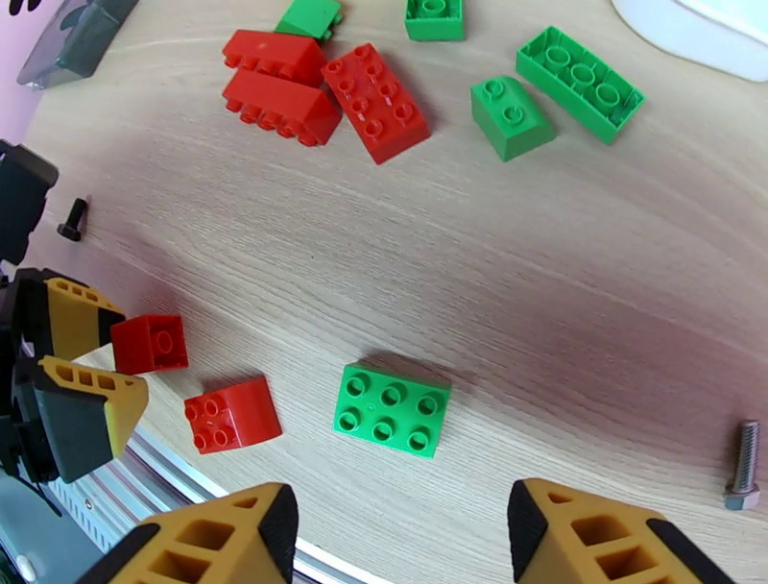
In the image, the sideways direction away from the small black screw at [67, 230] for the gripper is right.
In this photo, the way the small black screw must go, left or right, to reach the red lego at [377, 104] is right.
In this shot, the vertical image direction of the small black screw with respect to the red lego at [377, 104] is down.
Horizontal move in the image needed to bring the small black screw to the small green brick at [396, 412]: right.
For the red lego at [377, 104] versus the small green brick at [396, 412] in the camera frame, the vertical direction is up.
